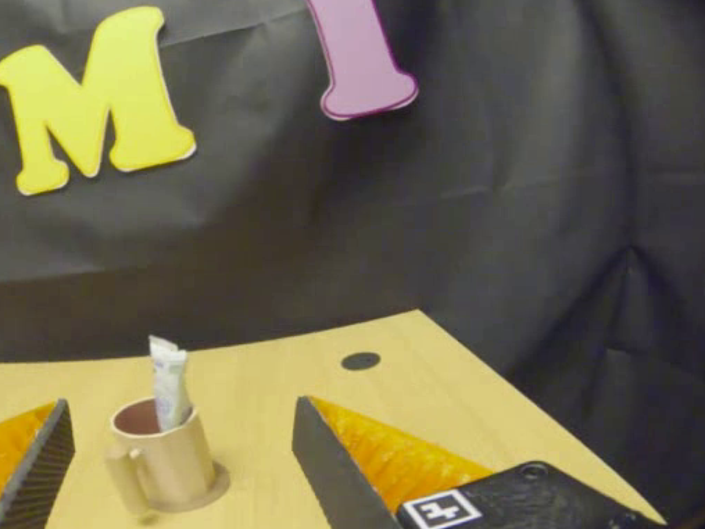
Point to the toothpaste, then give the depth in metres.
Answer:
[167, 383], 0.292 metres

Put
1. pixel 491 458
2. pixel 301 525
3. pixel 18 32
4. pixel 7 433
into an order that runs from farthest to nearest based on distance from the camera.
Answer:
pixel 18 32
pixel 491 458
pixel 301 525
pixel 7 433

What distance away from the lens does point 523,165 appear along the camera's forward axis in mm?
670

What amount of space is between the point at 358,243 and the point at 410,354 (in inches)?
8.79

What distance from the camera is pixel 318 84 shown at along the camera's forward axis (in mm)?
626

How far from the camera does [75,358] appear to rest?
28.05 inches

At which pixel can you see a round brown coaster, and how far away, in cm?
(213, 493), 35.1 cm

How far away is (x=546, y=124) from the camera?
0.648 meters

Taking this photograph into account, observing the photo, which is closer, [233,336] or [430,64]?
[430,64]

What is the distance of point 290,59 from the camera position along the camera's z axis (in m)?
0.615

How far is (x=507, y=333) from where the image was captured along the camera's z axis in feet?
2.461

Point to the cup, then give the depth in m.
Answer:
[161,458], 0.290 m

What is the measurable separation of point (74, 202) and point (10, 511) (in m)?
0.736

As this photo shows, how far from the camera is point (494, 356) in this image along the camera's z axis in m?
0.762

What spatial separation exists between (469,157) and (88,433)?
688 millimetres

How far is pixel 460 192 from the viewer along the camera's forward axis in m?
0.690

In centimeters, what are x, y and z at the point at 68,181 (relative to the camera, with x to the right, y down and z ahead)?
(-48.6, -16.0, 64.5)

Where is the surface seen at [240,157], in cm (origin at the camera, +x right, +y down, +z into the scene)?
(-16.9, -18.8, 65.7)

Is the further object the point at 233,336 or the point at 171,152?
the point at 233,336

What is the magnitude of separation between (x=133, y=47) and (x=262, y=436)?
0.700 m
